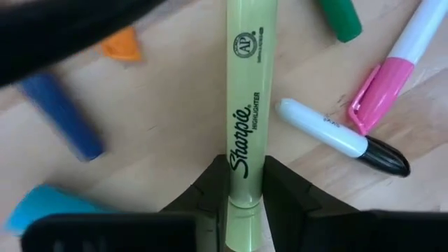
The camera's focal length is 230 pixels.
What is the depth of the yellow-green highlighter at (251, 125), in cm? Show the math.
Physical size: about 1.6 cm
Edges: (227, 125), (267, 126)
Size in the image = sqrt((267 - 227)^2 + (126 - 125)^2) = 40 px
Distance from the camera = focal length * physical size / size in the image = 230 * 1.6 / 40 = 9.2 cm
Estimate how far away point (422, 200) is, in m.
0.146
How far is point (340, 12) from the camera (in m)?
0.091
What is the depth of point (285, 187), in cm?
7.3
